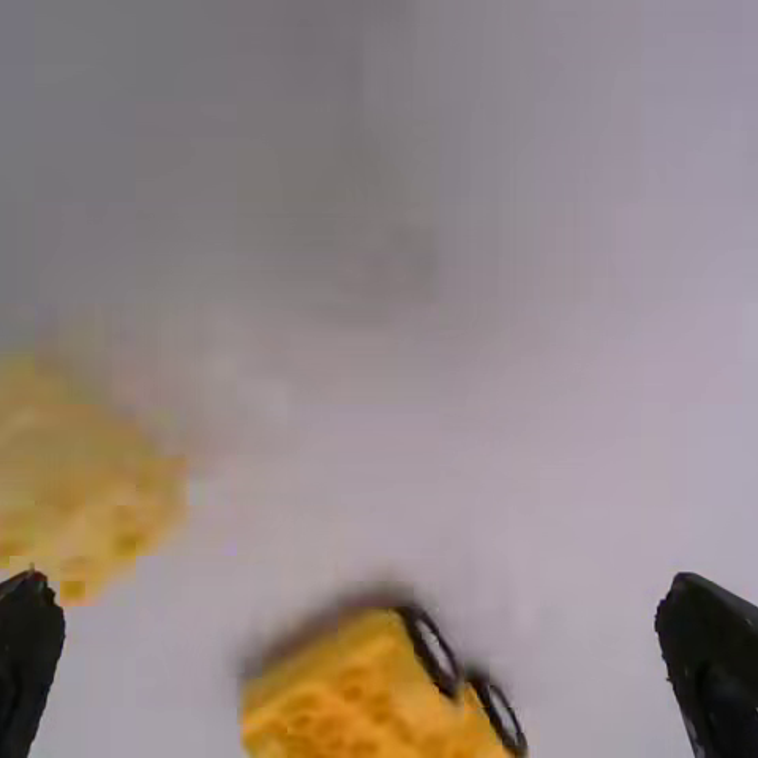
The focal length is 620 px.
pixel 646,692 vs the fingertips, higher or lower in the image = lower
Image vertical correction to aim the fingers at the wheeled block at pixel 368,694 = down
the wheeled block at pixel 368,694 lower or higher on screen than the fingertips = lower
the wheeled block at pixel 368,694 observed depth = 7 inches
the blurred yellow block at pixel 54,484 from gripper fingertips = 3 inches
